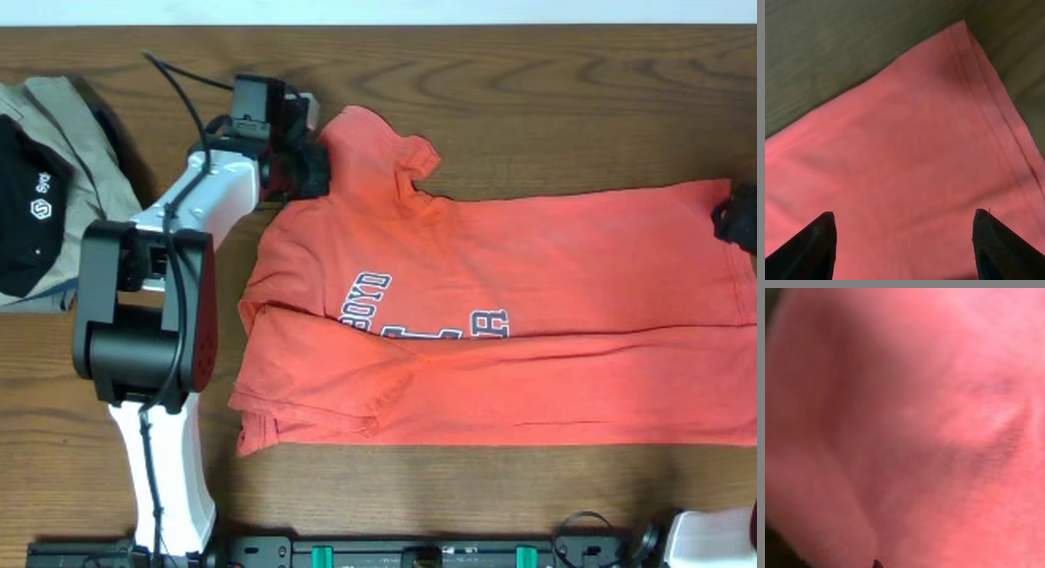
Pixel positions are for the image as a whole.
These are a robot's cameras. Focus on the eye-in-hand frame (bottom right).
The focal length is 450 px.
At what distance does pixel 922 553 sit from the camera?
0.12 m

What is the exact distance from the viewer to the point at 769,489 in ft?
0.32

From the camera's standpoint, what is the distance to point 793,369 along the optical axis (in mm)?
99

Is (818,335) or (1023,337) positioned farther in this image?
(1023,337)

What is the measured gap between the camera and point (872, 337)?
0.11 meters

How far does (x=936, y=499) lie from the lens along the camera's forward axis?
11.6cm

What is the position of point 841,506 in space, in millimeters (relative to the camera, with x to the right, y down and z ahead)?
(-15, 18, 104)

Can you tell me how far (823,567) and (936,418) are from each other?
0.155 ft

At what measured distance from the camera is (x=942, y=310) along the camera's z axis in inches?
4.57

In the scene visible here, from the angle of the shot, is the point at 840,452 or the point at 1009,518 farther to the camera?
the point at 1009,518

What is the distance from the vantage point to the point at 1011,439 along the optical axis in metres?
0.13

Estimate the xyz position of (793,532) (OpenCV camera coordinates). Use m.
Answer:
(-0.025, 0.023, 0.097)

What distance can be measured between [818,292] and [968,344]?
4.2cm

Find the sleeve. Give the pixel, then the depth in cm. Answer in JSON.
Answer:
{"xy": [861, 450], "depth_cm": 10.7}

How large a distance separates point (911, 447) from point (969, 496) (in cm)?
2.1

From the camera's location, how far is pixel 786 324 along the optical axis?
0.10 m
